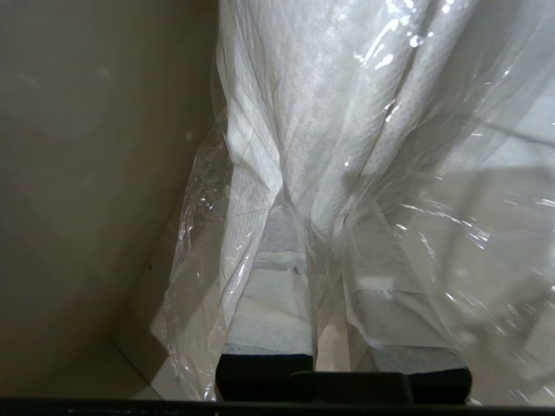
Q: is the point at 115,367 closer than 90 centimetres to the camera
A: Yes.
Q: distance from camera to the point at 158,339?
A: Roughly 38.4 centimetres.
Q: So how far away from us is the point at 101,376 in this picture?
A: Roughly 38.0 centimetres.
